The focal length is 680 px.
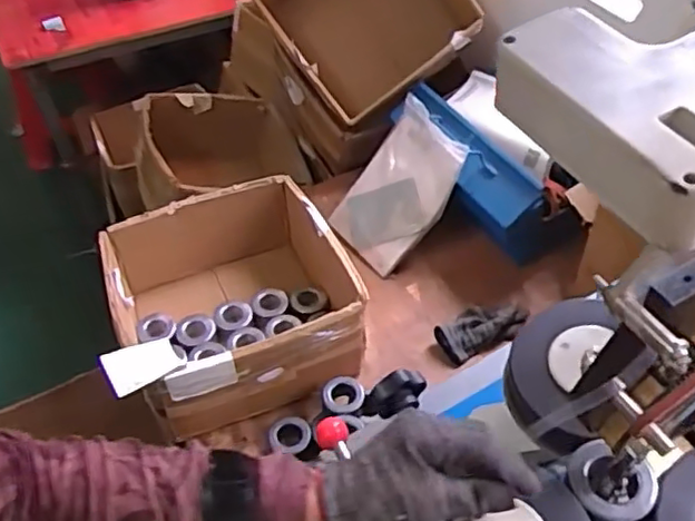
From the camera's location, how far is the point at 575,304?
0.59 metres

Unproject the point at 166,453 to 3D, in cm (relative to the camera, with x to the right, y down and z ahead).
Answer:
(-12.4, 13.3, 46.9)

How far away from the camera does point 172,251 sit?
3.757 ft

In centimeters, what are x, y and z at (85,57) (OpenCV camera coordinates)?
(-64.6, -50.0, 168.1)

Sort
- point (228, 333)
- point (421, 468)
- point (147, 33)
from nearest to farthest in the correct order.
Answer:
point (421, 468) → point (228, 333) → point (147, 33)

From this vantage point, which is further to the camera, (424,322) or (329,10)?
(329,10)

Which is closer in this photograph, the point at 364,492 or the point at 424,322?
the point at 364,492

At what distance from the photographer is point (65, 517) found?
0.43 meters

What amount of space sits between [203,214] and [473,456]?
2.566 ft

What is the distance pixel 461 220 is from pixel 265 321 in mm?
409

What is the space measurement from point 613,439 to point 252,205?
0.77 metres

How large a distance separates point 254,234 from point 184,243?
0.399 ft

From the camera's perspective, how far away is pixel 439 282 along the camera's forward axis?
4.012ft

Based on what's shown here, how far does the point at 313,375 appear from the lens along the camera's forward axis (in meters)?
0.98

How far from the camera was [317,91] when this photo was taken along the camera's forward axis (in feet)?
4.25

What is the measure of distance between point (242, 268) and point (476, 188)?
43.2 cm

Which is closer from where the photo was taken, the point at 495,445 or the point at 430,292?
the point at 495,445

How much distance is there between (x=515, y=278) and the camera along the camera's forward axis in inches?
47.87

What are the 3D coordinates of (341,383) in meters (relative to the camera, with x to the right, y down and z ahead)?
(-0.009, 0.177, 0.984)

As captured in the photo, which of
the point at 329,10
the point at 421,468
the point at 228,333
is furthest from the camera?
the point at 329,10

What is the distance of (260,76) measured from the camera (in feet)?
5.80

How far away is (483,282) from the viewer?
123.0cm

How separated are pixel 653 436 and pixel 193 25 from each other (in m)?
1.60
